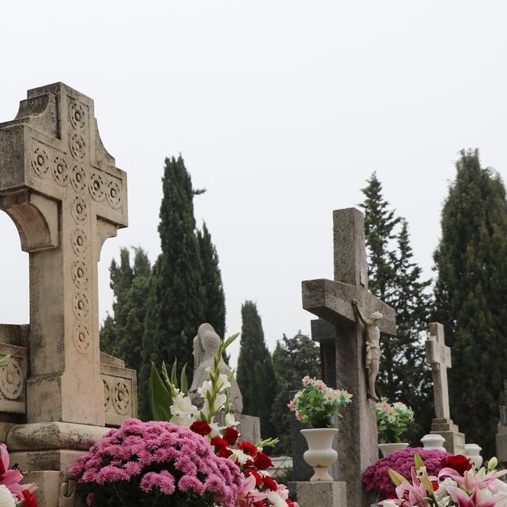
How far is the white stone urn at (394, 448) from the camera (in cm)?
1031.2
